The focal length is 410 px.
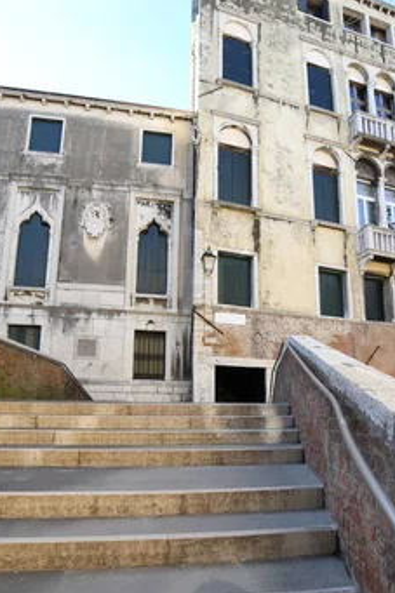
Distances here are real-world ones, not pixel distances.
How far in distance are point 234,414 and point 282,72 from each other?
45.3 feet

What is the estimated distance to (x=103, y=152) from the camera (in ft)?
48.5

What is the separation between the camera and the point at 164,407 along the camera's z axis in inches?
198

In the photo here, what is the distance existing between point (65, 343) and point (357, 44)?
15.6 metres

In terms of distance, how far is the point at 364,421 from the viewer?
258 cm

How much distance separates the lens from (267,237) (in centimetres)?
1292

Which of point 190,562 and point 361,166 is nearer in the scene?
point 190,562

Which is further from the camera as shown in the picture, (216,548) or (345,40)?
(345,40)

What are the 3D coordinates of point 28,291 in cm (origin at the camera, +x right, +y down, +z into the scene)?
(-517, -7, 1301)

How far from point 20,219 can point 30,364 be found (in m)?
8.19

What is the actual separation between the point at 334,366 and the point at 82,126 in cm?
1416

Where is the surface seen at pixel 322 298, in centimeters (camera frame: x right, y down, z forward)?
(408, 12, 1315)

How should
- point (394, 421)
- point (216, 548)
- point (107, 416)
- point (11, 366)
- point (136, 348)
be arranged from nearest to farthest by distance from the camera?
1. point (394, 421)
2. point (216, 548)
3. point (107, 416)
4. point (11, 366)
5. point (136, 348)

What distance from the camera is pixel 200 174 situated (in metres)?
12.9

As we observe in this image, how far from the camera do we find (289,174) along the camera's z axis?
13.8 m

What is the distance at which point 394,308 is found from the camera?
13.6 metres

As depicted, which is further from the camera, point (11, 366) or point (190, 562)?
point (11, 366)

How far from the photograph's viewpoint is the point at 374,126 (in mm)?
15182

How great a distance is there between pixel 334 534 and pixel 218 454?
1.37 m

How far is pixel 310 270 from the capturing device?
43.0 feet

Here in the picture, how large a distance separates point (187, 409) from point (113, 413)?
2.97ft

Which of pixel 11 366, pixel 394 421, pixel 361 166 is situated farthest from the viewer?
pixel 361 166

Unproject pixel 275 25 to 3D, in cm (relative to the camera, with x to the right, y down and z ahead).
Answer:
(282, -945, 1547)
